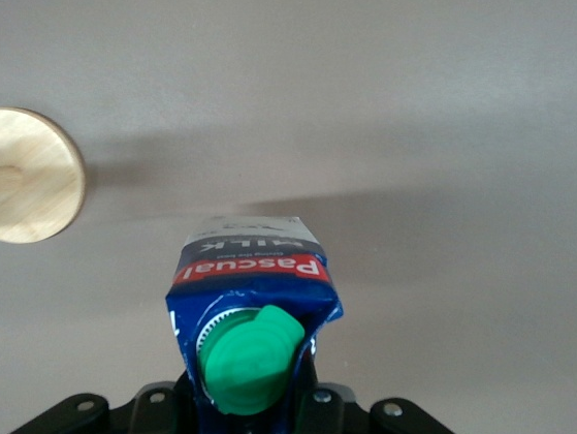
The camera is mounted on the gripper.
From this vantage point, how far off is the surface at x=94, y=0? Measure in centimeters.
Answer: 34.5cm
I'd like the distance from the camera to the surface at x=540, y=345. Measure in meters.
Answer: 0.431m
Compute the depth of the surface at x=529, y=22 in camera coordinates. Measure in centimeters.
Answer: 36.8cm
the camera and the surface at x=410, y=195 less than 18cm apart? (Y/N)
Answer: N
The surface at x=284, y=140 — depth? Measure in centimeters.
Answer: 37.6cm
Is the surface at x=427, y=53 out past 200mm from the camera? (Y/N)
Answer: Y
